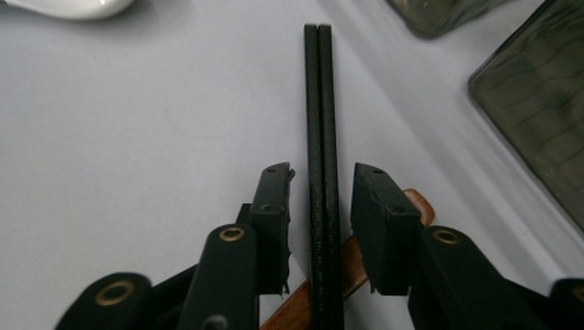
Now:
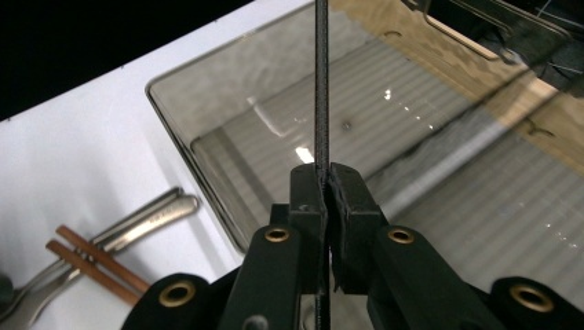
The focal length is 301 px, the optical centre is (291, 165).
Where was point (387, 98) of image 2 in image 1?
out of view
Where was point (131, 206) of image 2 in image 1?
out of view
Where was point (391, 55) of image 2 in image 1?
out of view
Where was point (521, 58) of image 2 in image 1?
out of view
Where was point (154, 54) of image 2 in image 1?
out of view
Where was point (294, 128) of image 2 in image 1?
out of view
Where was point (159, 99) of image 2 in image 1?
out of view
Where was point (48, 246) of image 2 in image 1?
out of view
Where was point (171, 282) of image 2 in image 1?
on the gripper
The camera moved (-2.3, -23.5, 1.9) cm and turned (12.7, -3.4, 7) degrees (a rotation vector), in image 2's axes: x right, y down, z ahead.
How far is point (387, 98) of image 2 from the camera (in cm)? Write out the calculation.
Same point in image 1: out of view, so can't triangulate
Depth ≈ 28.3 cm
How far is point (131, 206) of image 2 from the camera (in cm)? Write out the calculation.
Same point in image 1: out of view, so can't triangulate
Depth ≈ 25.2 cm
